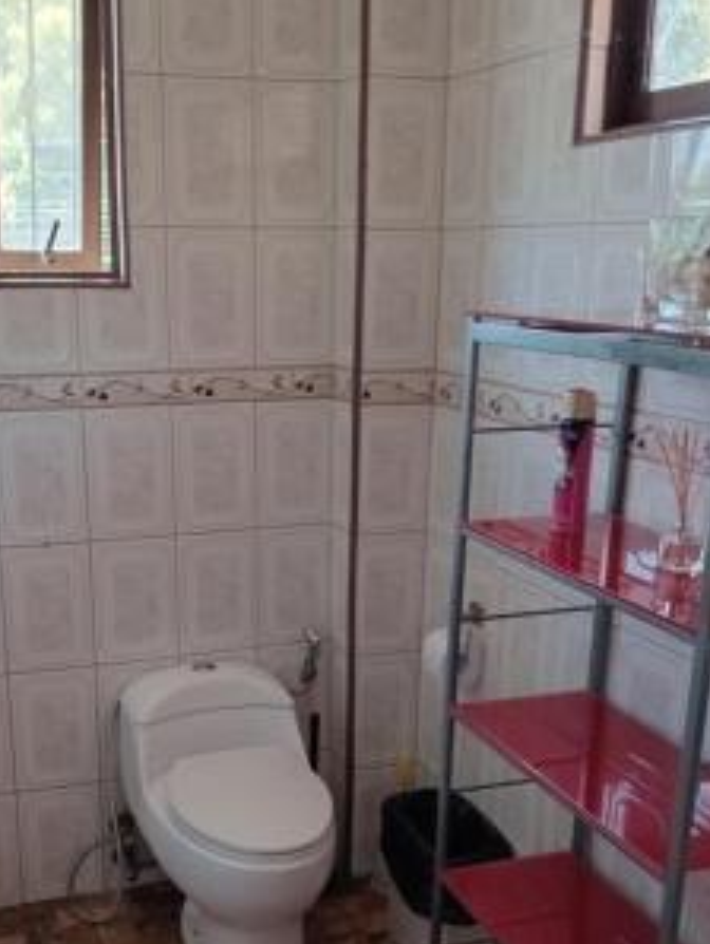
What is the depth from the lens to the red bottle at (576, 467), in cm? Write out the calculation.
Edges: (580, 387), (566, 567)
Actual span parallel to the image plane ≈ 27.8 cm
Apparent span = sqrt((580 - 566)^2 + (567 - 387)^2) = 181 px
Focal length ≈ 1190 px
Depth = focal length * actual span / apparent span = 1190 * 27.8 / 181 = 182.8 cm
